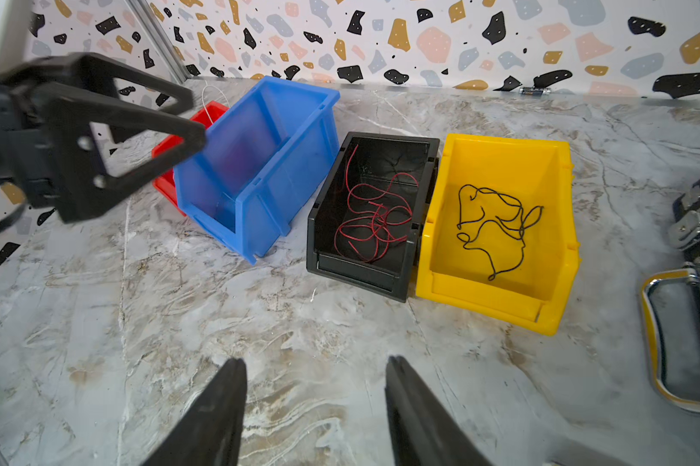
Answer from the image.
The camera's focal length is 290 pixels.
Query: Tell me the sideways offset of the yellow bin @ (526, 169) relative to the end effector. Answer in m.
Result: right by 0.24
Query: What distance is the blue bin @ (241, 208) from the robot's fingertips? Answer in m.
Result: 0.27
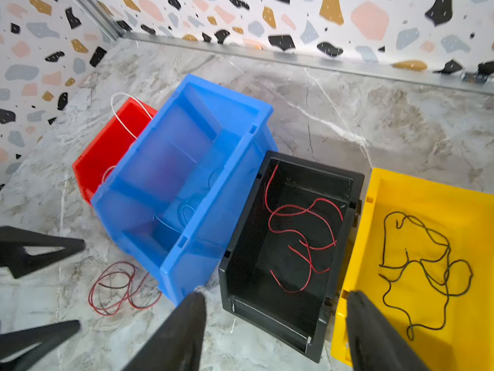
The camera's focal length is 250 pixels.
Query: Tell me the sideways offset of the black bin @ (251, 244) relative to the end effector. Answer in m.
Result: left by 0.03
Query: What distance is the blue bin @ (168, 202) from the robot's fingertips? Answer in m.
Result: 0.33
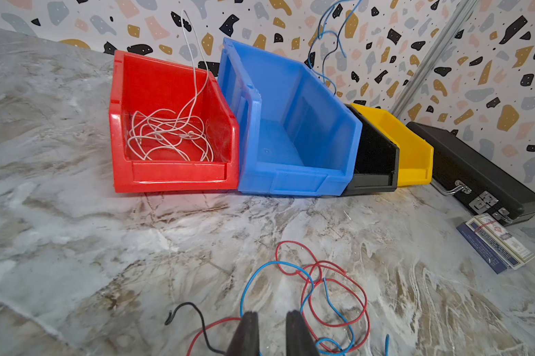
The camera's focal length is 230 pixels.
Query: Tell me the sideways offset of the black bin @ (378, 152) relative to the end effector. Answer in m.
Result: right by 0.19
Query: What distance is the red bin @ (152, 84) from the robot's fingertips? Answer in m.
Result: 0.33
